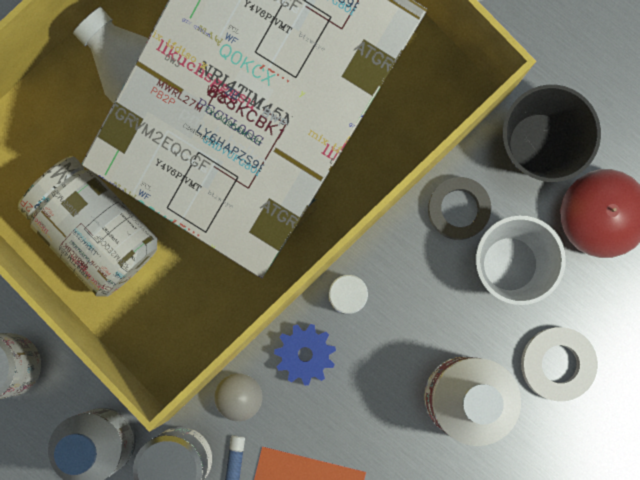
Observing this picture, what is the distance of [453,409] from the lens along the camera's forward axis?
1306mm

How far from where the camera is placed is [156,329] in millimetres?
1437

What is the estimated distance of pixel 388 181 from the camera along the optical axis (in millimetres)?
1445

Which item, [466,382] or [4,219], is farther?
[4,219]

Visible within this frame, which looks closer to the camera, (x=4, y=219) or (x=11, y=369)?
(x=11, y=369)

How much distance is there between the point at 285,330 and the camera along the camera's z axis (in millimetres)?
1440

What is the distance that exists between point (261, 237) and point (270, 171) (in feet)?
0.18

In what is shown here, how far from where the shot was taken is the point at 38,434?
1.43 m

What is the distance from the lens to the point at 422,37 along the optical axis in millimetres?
1452

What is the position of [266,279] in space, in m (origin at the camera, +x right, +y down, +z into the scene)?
(-0.045, 0.033, 1.440)

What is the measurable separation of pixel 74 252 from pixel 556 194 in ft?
1.34

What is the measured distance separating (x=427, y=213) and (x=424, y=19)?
16.5 cm

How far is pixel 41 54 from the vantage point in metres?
1.43

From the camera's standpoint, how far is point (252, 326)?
1270 mm

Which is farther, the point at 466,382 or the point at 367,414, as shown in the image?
the point at 367,414

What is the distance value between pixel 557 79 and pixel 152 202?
373 millimetres

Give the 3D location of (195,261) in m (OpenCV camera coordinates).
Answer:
(-0.105, 0.018, 1.440)

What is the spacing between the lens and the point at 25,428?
1435mm

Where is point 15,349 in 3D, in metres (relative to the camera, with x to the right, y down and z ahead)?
(-0.237, 0.085, 1.331)

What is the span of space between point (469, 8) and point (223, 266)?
0.31 m

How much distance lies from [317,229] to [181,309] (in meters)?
0.13
